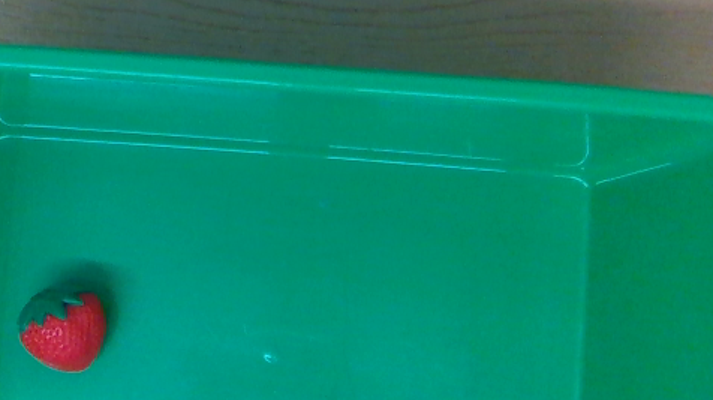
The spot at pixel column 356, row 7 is 0.000 m above the table.
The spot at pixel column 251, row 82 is 0.134 m above the table.
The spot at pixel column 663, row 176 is 0.071 m above the table.
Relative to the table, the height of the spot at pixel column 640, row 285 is 0.056 m.
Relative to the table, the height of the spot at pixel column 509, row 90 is 0.137 m.
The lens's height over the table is 0.531 m.
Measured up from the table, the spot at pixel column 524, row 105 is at 0.136 m.
